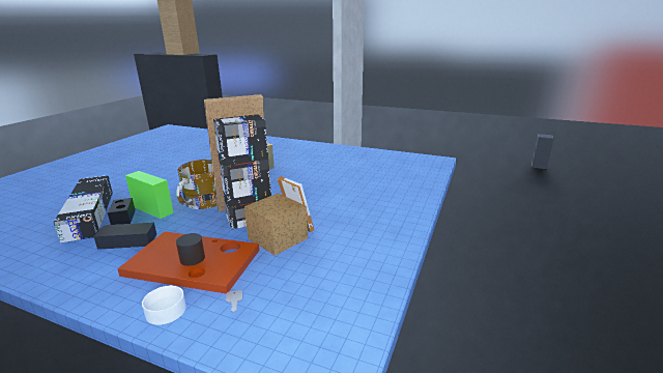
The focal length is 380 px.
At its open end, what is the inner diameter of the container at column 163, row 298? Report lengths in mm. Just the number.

53

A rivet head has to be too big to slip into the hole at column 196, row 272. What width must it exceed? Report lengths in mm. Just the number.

27

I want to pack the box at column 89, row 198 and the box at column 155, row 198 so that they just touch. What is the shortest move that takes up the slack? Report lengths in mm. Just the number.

56

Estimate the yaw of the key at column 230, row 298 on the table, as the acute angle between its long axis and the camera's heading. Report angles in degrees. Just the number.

10

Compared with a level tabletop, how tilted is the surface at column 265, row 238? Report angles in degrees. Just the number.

90

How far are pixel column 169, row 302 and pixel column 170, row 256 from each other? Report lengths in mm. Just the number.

111

